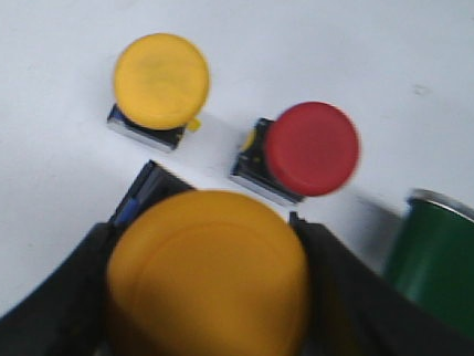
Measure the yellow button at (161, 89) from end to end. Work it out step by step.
Real size ~ 3.7 cm
Opposite edges: (161, 33), (161, 128)
Size in the image = 128 - 33 = 95 px
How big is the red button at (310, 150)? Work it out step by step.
Real size ~ 3.8 cm
Opposite edges: (280, 181), (345, 116)
Size in the image = sqrt((345 - 280)**2 + (181 - 116)**2) = 92 px
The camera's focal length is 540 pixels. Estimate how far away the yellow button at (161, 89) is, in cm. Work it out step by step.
Distance from the camera = focal length * real size / size in the image = 540 * 3.7 / 95 = 21.0 cm
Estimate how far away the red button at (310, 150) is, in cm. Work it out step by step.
Distance from the camera = focal length * real size / size in the image = 540 * 3.8 / 92 = 22.3 cm
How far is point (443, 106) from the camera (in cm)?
30.4
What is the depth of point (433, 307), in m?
0.21
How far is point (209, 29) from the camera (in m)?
0.29
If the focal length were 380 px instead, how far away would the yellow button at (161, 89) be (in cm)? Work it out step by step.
Distance from the camera = focal length * real size / size in the image = 380 * 3.7 / 95 = 14.8 cm
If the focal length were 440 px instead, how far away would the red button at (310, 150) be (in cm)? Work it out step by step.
Distance from the camera = focal length * real size / size in the image = 440 * 3.8 / 92 = 18.2 cm
